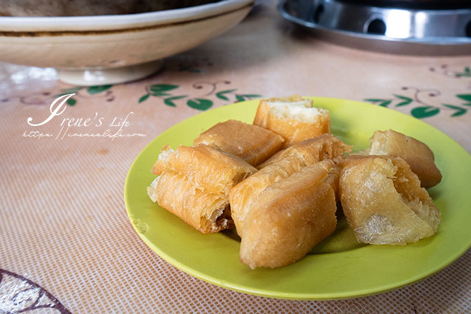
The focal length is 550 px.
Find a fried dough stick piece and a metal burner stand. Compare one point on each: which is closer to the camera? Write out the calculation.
Fried dough stick piece: pixel (282, 172), depth ≈ 27.7 cm
Metal burner stand: pixel (422, 23), depth ≈ 50.4 cm
Comparison: 27.7 < 50.4
Closer to the camera: fried dough stick piece
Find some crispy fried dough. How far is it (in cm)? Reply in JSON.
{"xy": [291, 217], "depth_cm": 25.0}
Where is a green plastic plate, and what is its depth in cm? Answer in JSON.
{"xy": [339, 247], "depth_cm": 26.9}
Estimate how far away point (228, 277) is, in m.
0.241
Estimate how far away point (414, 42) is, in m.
0.497
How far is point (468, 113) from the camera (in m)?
0.419
